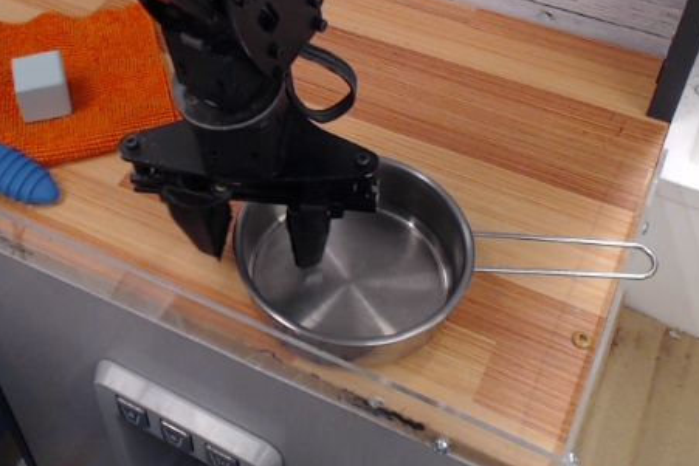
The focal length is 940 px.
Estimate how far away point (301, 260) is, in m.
0.396
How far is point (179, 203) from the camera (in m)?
0.372
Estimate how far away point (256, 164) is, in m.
0.345
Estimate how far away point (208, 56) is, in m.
0.297
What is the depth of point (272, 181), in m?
0.353
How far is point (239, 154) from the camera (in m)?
0.341
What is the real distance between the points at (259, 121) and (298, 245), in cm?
8.5
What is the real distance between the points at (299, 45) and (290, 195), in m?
0.079
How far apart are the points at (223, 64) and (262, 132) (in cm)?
4.3
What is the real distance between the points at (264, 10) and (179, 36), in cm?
2.8
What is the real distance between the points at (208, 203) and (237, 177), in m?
0.037
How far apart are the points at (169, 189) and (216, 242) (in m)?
0.044
